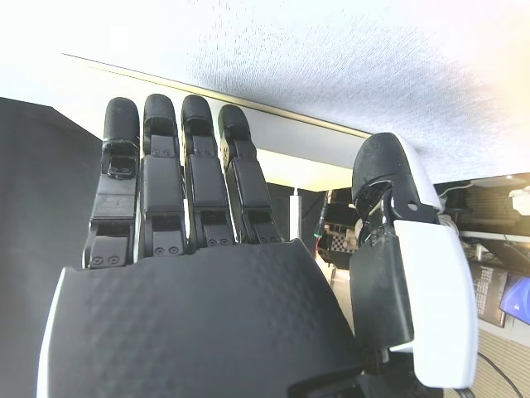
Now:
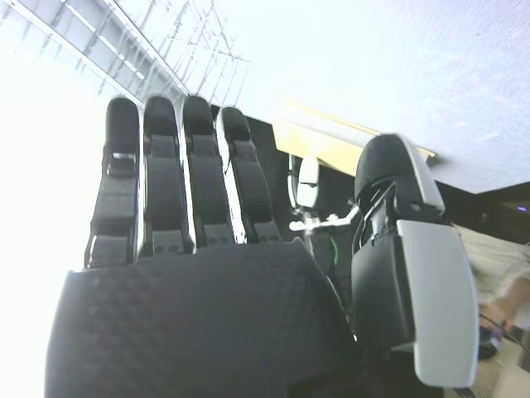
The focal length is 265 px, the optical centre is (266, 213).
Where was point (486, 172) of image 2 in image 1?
[483, 162]
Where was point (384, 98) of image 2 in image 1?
[346, 32]
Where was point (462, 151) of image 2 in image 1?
[468, 138]
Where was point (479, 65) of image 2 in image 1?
out of view
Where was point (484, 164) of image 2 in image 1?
[491, 153]
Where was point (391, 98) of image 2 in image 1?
[366, 30]
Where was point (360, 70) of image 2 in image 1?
out of view
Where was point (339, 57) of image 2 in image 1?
out of view
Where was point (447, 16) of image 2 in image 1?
out of view
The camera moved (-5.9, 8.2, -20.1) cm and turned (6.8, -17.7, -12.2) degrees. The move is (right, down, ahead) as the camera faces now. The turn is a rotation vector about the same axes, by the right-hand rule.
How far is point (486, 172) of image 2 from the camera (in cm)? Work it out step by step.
In image 1: (483, 162)
Lens distortion: too large to triangulate
Depth by eye ≈ 35.3 cm
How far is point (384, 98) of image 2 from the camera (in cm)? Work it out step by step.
In image 1: (346, 32)
Lens distortion: too large to triangulate
Depth by eye ≈ 29.1 cm
